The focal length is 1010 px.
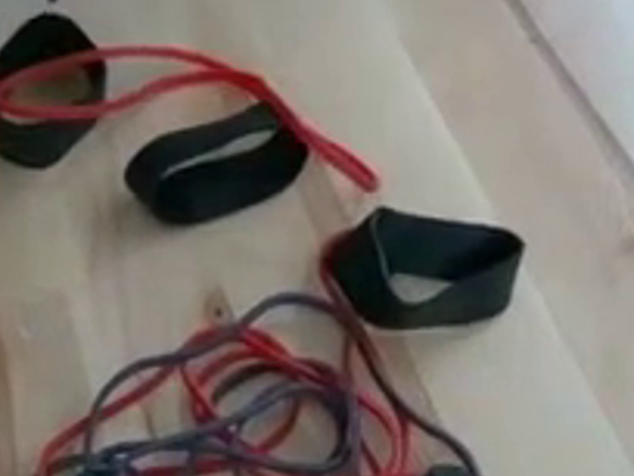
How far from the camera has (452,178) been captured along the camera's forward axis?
1.064ft

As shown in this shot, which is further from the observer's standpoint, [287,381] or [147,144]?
[147,144]

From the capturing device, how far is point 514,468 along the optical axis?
267mm

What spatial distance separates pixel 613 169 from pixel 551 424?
9.6cm

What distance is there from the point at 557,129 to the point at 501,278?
0.254ft

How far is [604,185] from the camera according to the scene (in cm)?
32.9

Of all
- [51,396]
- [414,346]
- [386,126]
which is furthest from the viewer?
[386,126]

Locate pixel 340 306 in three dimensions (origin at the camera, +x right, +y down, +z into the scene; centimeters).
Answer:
(0.6, 2.0, 28.8)

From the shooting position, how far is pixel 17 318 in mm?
275

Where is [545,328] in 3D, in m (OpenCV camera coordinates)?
(0.063, 0.026, 0.295)

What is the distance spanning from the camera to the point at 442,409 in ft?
0.902

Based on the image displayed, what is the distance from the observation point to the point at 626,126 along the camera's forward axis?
0.346 metres

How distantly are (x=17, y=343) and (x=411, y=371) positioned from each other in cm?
10.9

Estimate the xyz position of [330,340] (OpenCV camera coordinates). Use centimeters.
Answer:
(0.3, 2.9, 28.2)

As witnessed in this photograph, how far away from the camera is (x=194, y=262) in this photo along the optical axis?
0.293 m

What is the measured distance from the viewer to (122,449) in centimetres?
25.2

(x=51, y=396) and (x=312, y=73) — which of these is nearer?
(x=51, y=396)

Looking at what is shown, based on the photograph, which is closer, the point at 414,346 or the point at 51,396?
the point at 51,396

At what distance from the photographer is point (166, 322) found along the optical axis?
280 mm

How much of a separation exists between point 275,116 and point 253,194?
0.024 metres

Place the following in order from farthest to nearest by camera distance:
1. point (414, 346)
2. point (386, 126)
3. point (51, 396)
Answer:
point (386, 126), point (414, 346), point (51, 396)

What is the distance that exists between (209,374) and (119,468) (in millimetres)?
36

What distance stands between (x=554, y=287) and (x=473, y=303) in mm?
31
